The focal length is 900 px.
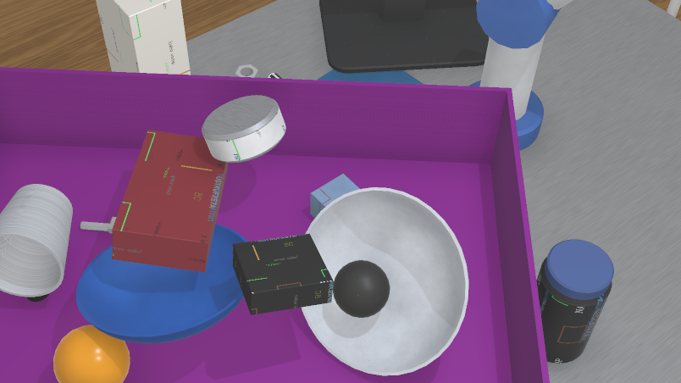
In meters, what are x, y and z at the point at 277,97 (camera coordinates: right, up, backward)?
(-0.070, 0.104, -1.001)

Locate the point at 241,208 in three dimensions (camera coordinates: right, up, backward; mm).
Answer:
(-112, -19, -1017)

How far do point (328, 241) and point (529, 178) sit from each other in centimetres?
28.6

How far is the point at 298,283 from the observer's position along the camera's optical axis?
2.634 feet

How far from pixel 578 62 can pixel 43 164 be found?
0.695 meters

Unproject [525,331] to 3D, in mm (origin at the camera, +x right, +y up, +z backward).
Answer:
(170, -129, -829)

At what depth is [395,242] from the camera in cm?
90.4

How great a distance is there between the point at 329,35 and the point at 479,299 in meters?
0.446

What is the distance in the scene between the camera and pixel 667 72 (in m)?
1.190

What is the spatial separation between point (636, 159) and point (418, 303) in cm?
36.8

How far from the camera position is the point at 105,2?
3.370 feet

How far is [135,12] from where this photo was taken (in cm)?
98.4

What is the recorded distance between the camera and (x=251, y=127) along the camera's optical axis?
911 millimetres

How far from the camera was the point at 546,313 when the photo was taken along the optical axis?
845 millimetres

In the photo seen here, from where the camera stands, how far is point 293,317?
3.030 ft

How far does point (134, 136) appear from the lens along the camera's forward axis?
1057mm

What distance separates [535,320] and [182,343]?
350 millimetres
